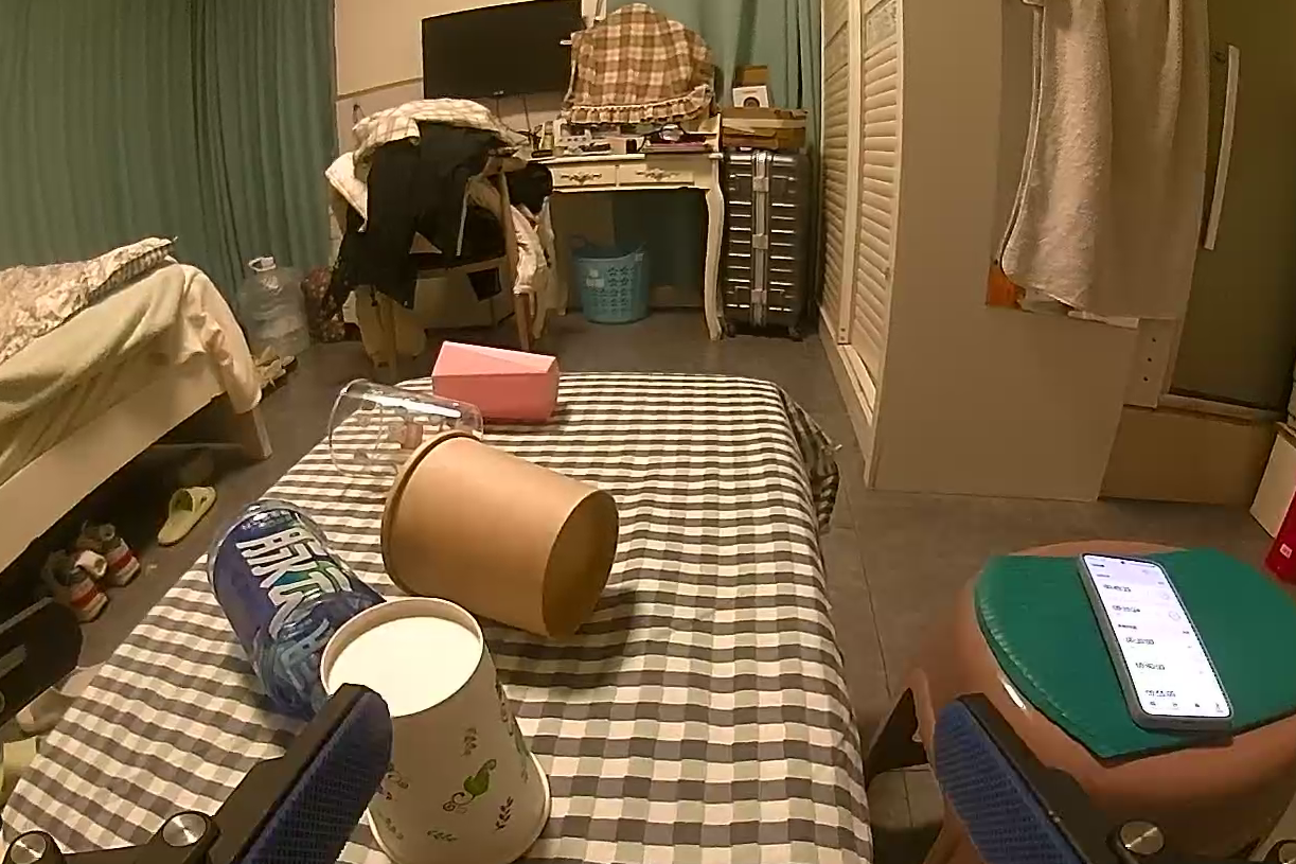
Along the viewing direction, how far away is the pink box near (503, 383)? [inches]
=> I'd estimate 19.8 inches.
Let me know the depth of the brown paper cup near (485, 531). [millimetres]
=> Roughly 272 millimetres from the viewpoint.
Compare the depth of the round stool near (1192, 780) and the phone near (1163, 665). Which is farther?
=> I think the phone.
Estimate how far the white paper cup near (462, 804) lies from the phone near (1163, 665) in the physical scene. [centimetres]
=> Around 38.1 centimetres, point to point.
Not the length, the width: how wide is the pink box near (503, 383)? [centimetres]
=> I'd put it at 5.6 centimetres.
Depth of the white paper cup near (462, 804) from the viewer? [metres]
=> That's 0.180 metres.
